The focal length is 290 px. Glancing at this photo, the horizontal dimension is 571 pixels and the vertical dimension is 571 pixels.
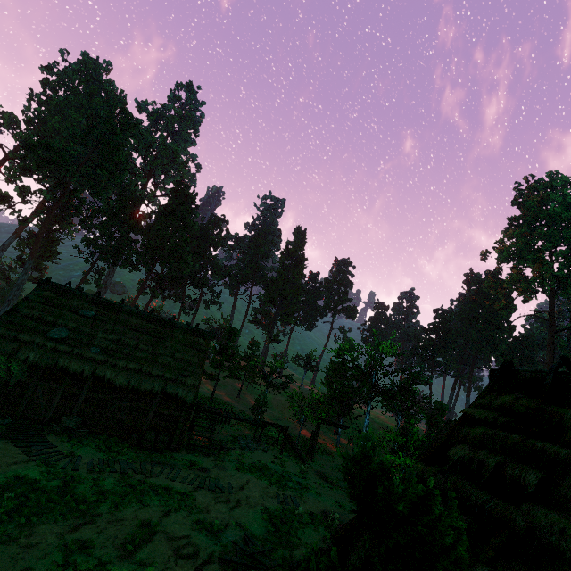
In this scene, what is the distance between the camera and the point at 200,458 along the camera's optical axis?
1792cm

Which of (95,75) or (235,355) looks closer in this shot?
(235,355)

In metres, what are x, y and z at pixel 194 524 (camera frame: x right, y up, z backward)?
(-3.47, -9.14, -10.93)

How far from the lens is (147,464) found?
585 inches

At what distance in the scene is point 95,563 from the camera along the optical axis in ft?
27.0

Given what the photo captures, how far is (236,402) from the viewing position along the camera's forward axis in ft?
128

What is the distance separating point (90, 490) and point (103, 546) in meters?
3.06

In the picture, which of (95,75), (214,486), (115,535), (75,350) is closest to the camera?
(115,535)

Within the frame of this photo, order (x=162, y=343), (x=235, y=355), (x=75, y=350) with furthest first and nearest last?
(x=235, y=355) → (x=162, y=343) → (x=75, y=350)

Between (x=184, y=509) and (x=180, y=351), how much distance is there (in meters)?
10.9

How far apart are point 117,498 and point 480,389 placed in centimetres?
7443

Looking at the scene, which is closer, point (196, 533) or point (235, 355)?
point (196, 533)

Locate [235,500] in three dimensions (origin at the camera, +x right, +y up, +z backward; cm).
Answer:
(-235, -1024, -1356)

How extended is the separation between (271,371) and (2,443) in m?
26.0

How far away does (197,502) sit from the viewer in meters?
12.5

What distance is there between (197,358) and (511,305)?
62.7 meters

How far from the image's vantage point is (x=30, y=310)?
59.0 feet

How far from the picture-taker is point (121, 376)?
17.5 meters

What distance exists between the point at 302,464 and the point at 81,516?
16.5 meters

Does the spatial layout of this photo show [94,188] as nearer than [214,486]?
No

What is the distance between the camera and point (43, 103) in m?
53.6

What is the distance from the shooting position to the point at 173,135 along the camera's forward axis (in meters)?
68.1

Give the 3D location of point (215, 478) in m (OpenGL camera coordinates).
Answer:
(-3.77, -10.40, -15.38)
